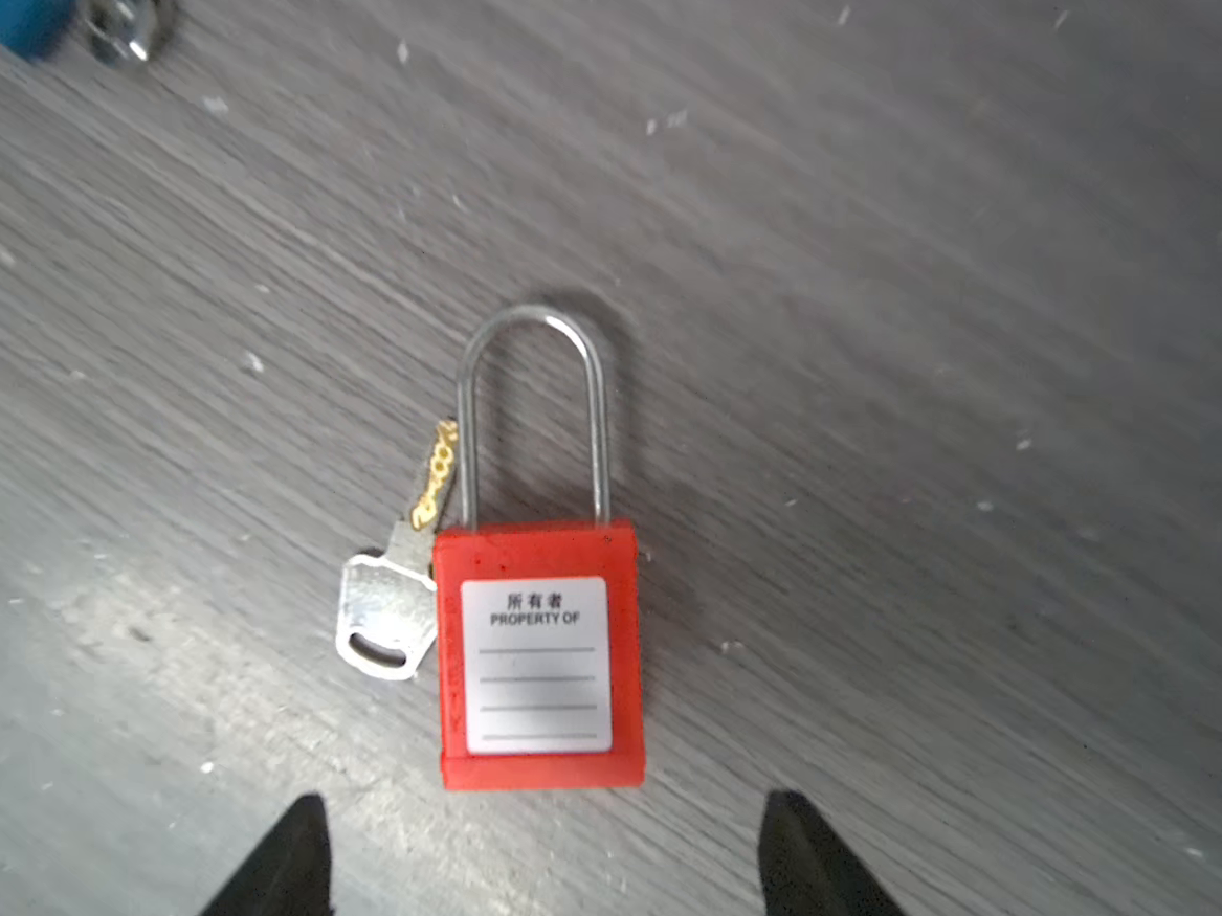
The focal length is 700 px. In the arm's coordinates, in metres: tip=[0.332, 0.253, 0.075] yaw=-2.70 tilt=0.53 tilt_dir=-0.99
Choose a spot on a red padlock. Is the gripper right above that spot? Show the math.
Red padlock: at (537, 662)
Where the gripper would land: (563, 728)
Offset right in the image: about -0.005 m
Offset up in the image: about 0.011 m
Image right, in the arm's axes = (cos(yaw), sin(yaw)) = (cos(-2.70), sin(-2.70)) = (-0.904, -0.427)
Image up, in the arm's axes = (-sin(yaw), cos(yaw)) = (0.427, -0.904)
Move = offset right * image right + offset up * image up = -0.005 * (-0.904, -0.427) + 0.011 * (0.427, -0.904) = (0.009, -0.008) m
Goal = tip + move = (0.332, 0.253) + (0.009, -0.008) = (0.341, 0.245) m
Distance to move = sqrt(0.009^2 + (-0.008)^2) = 0.012 m
Lined up (within 0.02 m)? 0.012 < 0.02, so yes
